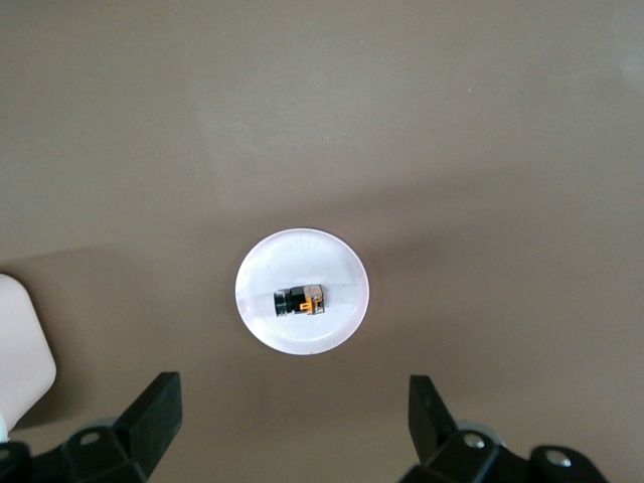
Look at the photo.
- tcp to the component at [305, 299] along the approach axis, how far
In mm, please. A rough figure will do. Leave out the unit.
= 356
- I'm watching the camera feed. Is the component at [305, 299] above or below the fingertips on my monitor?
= above
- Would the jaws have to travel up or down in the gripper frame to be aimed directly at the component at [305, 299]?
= down
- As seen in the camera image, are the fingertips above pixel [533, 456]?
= yes
